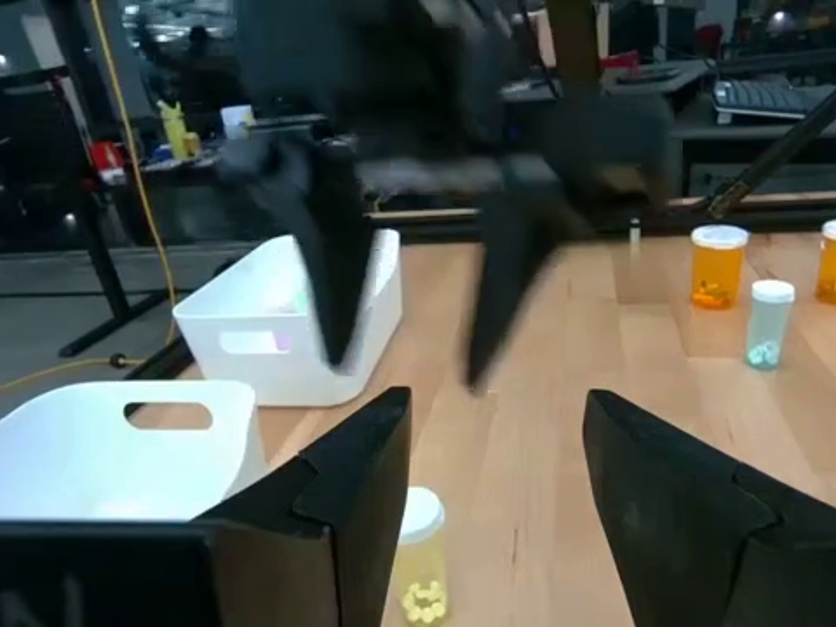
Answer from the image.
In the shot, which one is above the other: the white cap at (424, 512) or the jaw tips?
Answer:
The jaw tips appear above the white cap at (424, 512) in the shot.
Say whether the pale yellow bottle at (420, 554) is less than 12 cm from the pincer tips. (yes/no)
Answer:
No
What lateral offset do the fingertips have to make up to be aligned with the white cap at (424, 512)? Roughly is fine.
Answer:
About 2 cm to the left, I think.
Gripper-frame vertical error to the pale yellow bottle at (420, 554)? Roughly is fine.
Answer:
Move 13 cm down.
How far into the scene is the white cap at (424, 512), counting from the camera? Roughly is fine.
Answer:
Estimated at 24 cm.
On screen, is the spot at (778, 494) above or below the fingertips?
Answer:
The spot at (778, 494) appears below the fingertips in the camera image.
